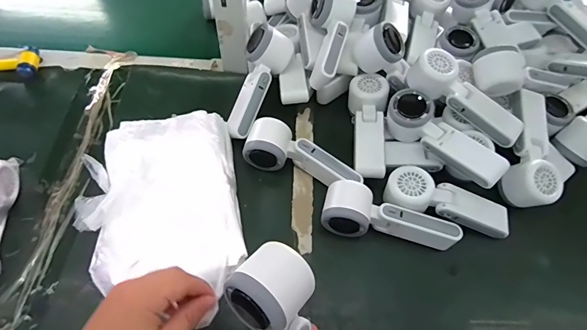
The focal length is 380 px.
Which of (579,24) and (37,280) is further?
(579,24)

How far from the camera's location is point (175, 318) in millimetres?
309

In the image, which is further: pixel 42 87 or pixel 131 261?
pixel 42 87

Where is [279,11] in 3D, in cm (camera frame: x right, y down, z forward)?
(-2.5, -26.6, 65.0)

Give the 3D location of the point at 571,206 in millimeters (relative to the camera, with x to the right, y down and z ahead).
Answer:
(450, 67, 608)

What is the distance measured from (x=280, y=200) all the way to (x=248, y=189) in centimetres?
4.5

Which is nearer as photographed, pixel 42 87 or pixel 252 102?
pixel 252 102

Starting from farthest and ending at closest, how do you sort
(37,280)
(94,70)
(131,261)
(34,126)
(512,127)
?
1. (94,70)
2. (34,126)
3. (512,127)
4. (37,280)
5. (131,261)

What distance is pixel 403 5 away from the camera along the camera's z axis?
61.2cm

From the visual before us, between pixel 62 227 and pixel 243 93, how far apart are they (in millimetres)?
292

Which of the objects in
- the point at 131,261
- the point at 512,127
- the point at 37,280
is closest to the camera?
the point at 131,261

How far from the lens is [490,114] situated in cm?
50.0

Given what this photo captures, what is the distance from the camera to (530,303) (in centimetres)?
44.3

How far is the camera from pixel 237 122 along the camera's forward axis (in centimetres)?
52.3

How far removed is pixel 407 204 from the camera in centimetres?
46.9

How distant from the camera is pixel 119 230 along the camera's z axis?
41.4cm

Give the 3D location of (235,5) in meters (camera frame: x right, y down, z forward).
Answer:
(-0.080, -0.219, 0.517)

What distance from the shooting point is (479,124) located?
19.92 inches

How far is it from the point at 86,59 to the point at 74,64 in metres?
0.02

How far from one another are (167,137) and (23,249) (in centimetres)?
22.0

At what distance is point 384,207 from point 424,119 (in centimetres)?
13.0

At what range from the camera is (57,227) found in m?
0.47

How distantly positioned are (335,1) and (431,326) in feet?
1.47
